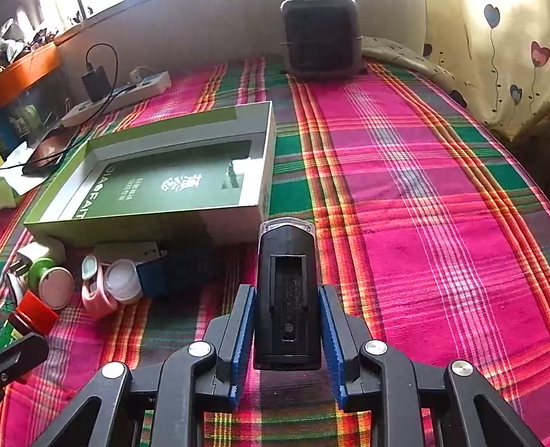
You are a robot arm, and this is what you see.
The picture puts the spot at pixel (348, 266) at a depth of 17.2 cm.
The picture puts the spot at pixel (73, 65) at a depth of 53.9 cm.
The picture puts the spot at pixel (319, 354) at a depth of 10.1 cm.
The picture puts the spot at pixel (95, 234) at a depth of 20.1 cm.
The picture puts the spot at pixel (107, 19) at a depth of 47.2 cm.
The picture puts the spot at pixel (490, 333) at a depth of 12.2 cm.
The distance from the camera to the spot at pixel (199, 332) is 15.6 cm.
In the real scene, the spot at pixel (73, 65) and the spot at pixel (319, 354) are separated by 84.8 cm, point to point.
